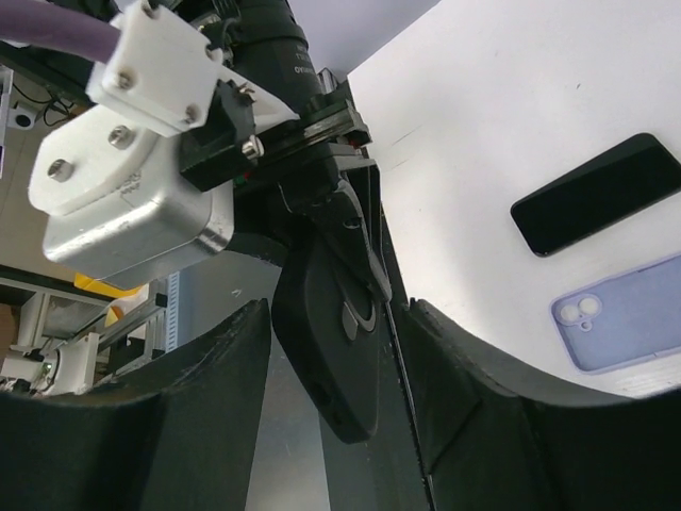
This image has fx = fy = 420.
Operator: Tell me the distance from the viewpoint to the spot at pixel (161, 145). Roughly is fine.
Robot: About 9 cm from the camera.
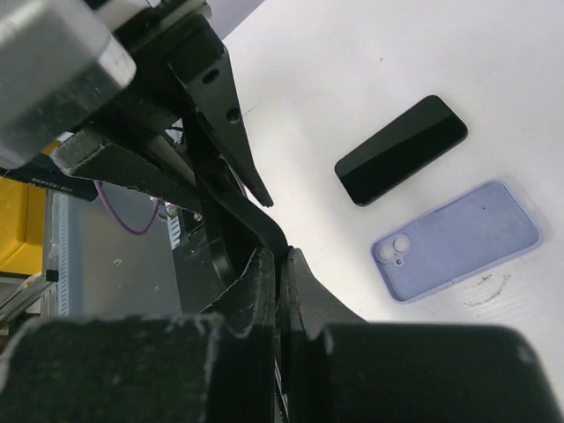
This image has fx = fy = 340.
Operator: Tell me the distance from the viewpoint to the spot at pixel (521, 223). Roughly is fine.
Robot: About 32 cm from the camera.
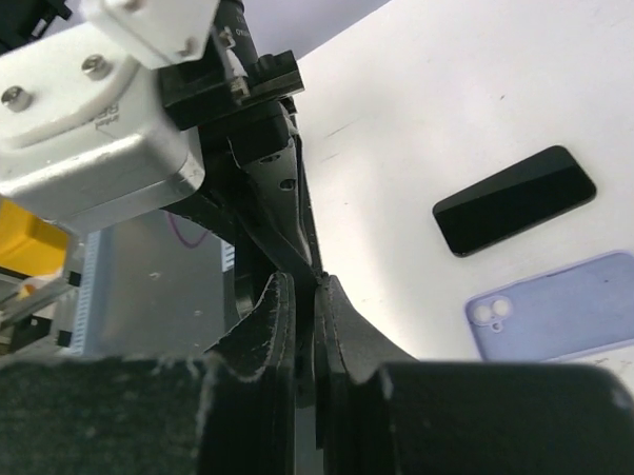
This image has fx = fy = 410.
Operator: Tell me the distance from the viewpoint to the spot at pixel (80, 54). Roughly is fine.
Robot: About 9 cm from the camera.
